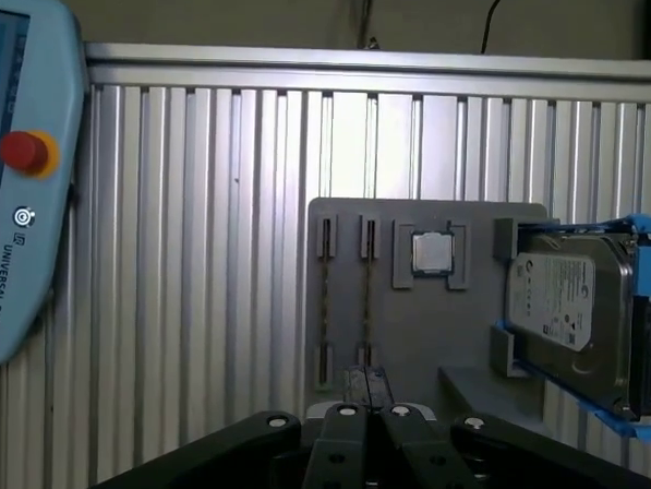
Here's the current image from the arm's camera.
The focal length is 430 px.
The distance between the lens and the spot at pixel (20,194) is 33.8 cm.
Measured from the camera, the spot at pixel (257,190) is 37.5 cm away.
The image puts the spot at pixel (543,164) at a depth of 37.3 cm.
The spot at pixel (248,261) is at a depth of 37.5 cm.
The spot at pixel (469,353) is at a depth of 37.0 cm.
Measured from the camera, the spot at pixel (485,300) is 36.8 cm away.
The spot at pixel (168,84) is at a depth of 37.5 cm.
